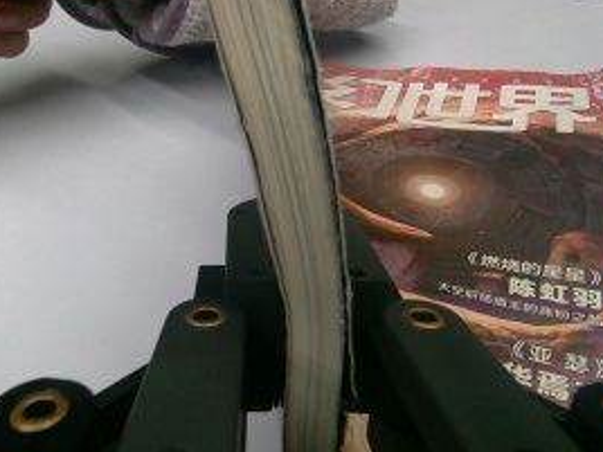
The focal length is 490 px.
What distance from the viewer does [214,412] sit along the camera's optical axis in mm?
56

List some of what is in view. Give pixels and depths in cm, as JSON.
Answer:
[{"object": "magazine", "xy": [489, 201], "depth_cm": 19.3}]

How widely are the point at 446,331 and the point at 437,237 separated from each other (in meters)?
0.110

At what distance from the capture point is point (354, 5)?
28.9cm

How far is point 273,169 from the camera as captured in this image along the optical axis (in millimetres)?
62

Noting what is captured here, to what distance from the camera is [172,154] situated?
0.769ft

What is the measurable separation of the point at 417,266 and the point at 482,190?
0.049 m

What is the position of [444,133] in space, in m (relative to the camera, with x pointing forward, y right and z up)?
(0.228, 0.063, 0.042)

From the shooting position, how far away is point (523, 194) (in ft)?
0.640

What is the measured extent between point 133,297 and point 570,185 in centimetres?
17.1

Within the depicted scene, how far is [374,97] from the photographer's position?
255 mm

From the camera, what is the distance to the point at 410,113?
242 mm

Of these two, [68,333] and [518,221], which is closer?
[68,333]

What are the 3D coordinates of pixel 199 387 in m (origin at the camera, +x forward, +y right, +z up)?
(0.060, -0.013, -0.020)

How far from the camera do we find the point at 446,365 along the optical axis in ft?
0.218

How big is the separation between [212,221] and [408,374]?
0.144 m

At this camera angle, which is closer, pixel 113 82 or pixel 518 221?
pixel 518 221

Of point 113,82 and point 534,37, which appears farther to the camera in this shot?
point 534,37
